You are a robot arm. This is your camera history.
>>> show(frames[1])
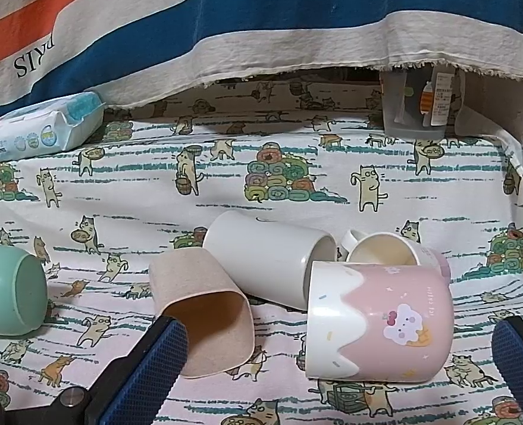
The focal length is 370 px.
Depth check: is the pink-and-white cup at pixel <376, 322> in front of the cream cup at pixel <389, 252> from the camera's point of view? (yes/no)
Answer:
Yes.
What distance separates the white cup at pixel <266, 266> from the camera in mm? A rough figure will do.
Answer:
About 324 millimetres from the camera.
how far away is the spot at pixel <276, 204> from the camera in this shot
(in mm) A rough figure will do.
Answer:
398 millimetres, roughly.
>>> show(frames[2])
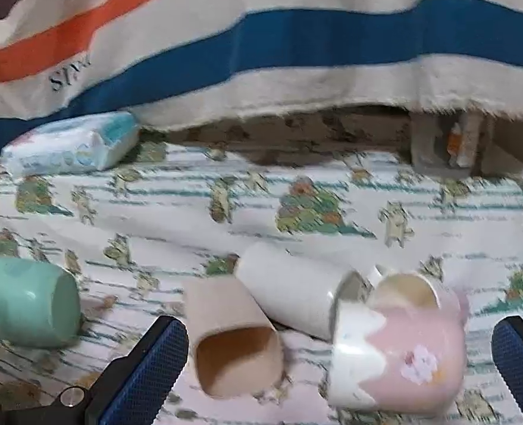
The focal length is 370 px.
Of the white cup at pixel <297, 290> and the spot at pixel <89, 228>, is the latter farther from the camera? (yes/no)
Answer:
Yes.
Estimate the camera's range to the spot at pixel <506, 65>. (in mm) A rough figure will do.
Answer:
The depth is 278 millimetres.
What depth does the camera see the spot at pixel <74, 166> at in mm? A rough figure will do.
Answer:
Looks like 443 millimetres.
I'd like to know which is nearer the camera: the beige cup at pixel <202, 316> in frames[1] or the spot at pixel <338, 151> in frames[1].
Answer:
Going with the beige cup at pixel <202, 316> in frames[1].
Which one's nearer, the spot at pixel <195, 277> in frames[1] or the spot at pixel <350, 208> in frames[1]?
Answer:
The spot at pixel <195, 277> in frames[1].
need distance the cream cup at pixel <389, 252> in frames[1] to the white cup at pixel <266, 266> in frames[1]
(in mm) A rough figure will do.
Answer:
Around 111 millimetres.
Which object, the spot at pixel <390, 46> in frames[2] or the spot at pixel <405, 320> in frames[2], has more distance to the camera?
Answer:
The spot at pixel <390, 46> in frames[2], by depth.
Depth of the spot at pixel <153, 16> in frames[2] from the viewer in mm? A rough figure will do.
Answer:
Maybe 422 millimetres.
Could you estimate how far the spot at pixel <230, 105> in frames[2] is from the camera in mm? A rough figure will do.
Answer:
The camera is 396 millimetres from the spot at pixel <230, 105> in frames[2].
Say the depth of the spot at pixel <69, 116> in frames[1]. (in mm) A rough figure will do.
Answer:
I'd estimate 409 millimetres.
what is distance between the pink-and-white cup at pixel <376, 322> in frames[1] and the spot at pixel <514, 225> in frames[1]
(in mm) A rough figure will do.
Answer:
About 313 millimetres apart.
